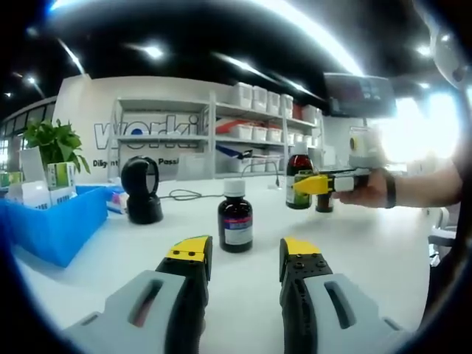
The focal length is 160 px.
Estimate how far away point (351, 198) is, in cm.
23.9
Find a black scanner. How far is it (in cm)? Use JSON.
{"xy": [140, 190], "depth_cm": 25.7}
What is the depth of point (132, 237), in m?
0.20
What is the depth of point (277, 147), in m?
1.80
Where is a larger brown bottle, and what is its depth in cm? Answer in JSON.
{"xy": [299, 168], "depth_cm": 24.5}
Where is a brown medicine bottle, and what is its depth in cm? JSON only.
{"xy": [235, 218], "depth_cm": 18.9}
